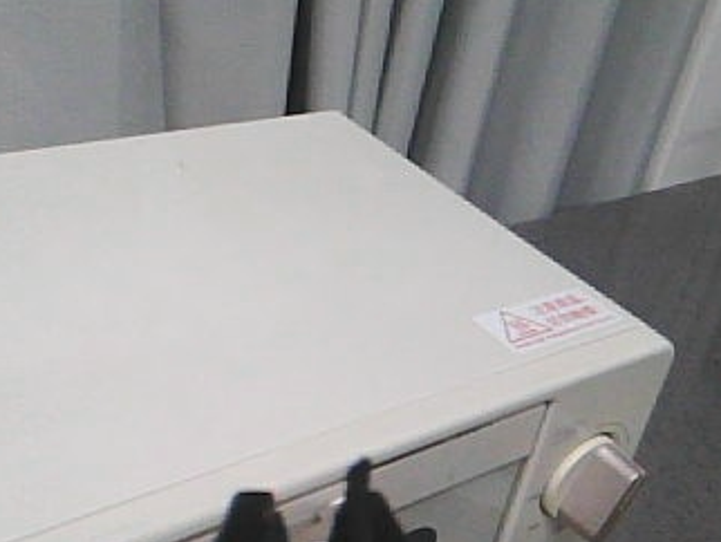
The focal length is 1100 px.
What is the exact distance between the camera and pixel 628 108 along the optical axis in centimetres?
94.7

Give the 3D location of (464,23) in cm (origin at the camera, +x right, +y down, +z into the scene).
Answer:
(7.3, -17.4, 77.8)

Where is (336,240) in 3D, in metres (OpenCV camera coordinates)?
(-0.009, -0.011, 0.407)

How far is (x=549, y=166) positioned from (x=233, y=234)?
55.6cm

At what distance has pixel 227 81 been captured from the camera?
67.7cm

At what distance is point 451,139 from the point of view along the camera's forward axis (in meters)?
0.823

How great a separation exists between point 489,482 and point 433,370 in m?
0.045

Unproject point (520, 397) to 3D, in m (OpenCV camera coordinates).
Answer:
(0.050, 0.039, 0.346)

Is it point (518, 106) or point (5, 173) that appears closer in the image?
point (5, 173)

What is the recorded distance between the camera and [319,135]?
486 millimetres

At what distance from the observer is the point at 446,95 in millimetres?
801

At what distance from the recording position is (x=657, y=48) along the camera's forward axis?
92.2cm

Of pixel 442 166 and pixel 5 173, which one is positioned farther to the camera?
pixel 442 166

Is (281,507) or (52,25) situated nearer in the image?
(281,507)

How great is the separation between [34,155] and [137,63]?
0.633 feet

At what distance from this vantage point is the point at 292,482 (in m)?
0.291

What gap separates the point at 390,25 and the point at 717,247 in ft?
1.136

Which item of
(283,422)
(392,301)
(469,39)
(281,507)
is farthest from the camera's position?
(469,39)

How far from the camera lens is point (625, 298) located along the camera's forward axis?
2.682ft

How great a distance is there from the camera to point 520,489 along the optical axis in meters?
0.378

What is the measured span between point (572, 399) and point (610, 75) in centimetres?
60.9

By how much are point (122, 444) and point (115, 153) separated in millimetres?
175

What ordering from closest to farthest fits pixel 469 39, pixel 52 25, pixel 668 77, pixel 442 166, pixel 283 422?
pixel 283 422, pixel 52 25, pixel 469 39, pixel 442 166, pixel 668 77
